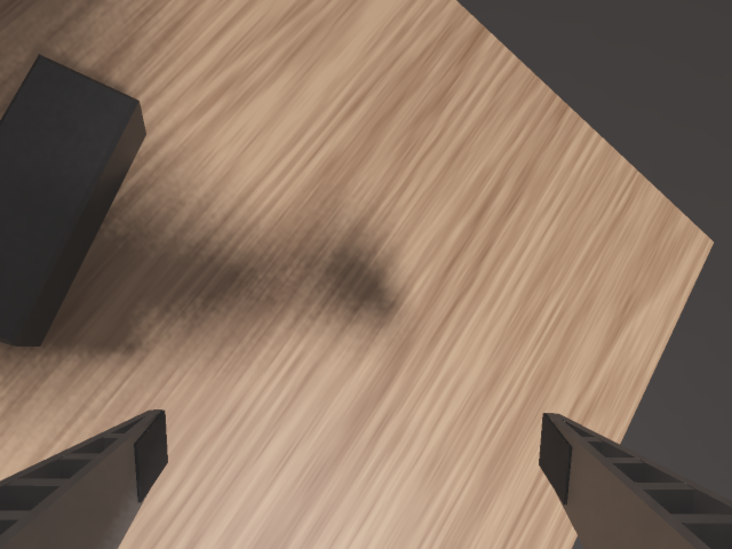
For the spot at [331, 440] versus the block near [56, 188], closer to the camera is the block near [56, 188].
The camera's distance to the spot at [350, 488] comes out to 0.173 m.
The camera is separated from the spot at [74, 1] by 0.166 m.
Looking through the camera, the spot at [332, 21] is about 0.194 m away.
